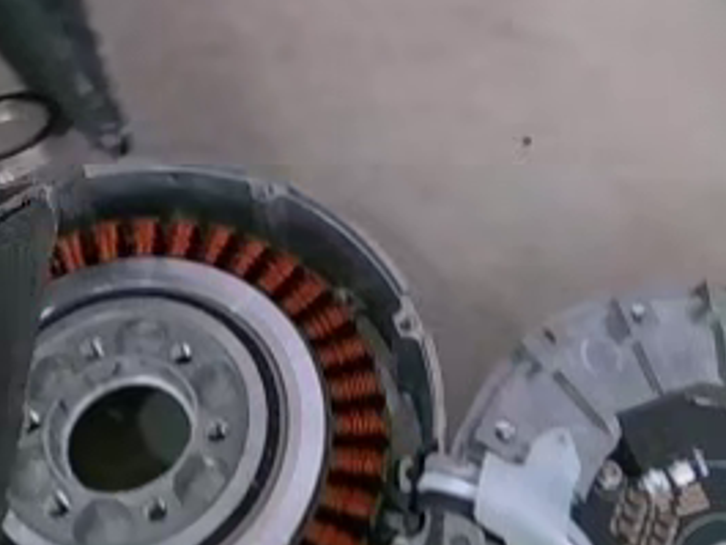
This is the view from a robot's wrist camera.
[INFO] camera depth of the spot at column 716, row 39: 220 millimeters
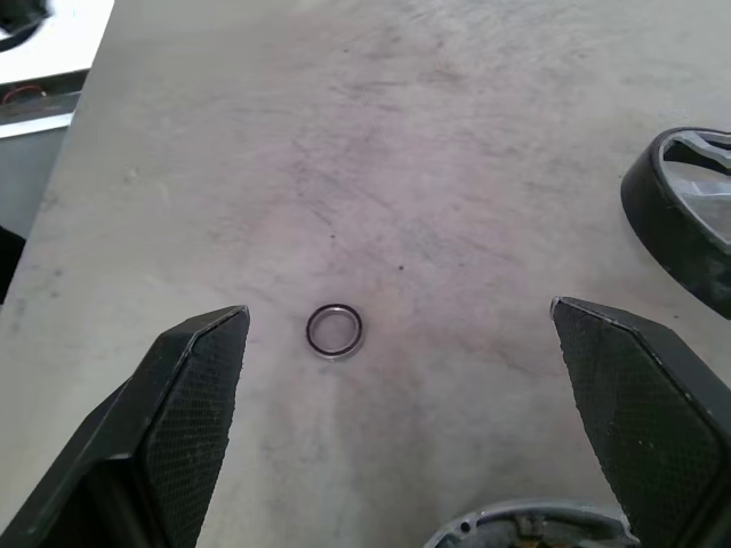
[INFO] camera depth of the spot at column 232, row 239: 186 millimeters
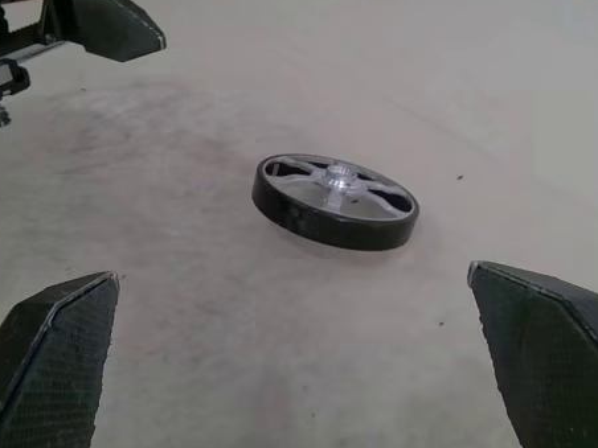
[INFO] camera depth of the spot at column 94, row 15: 210 millimeters
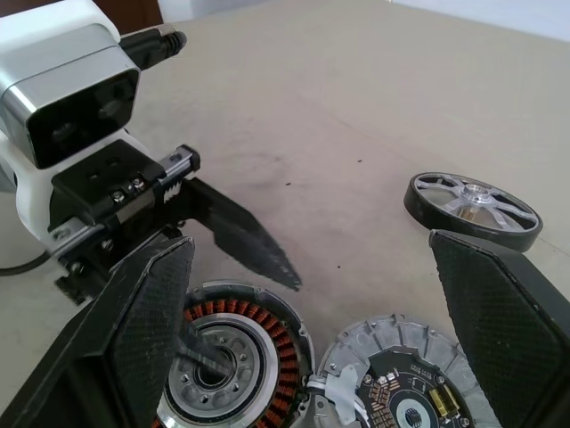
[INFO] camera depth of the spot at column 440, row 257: 95 millimeters
